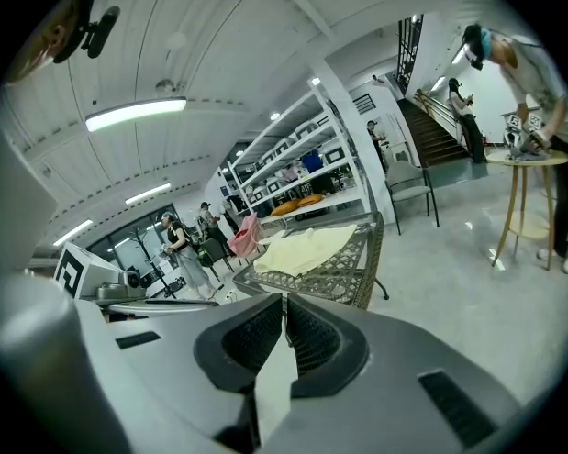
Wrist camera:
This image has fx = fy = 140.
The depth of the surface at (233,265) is 3.01 m.
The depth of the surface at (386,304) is 0.77 m.
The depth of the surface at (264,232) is 3.07 m.
